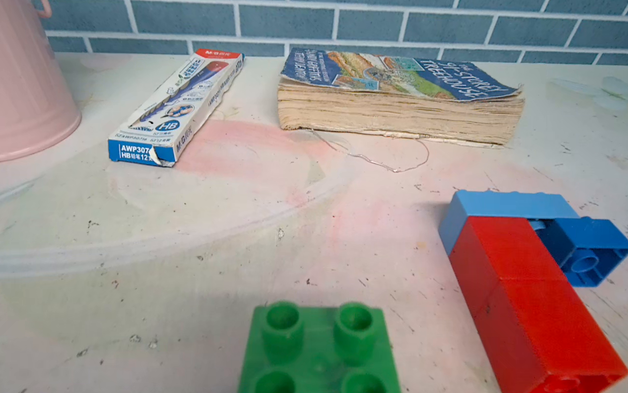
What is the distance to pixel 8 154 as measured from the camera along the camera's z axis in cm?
23.5

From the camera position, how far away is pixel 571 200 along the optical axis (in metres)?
0.237

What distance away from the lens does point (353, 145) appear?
0.272 m

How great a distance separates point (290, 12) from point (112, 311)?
385mm

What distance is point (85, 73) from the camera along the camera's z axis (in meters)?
0.349

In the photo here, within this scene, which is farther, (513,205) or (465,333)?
(513,205)

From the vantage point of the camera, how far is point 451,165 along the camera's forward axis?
26.0 cm

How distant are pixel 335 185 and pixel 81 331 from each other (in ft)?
0.525

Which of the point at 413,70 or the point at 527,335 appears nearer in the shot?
the point at 527,335

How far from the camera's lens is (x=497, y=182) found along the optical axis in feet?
0.813

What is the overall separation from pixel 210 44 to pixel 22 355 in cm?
38.7

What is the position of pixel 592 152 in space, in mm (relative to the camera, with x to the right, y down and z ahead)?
(242, -35, 287)

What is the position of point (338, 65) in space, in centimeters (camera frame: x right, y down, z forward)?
(2.3, -11.5, 31.3)

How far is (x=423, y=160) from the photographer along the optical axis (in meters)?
0.264

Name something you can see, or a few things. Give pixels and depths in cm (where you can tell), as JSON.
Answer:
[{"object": "square green lego brick", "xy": [319, 392]}, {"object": "light blue brick", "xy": [504, 205], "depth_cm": 18.0}]

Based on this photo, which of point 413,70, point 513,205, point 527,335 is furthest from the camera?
point 413,70

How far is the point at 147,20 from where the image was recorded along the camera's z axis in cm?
41.5

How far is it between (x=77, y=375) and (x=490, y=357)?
0.178 metres
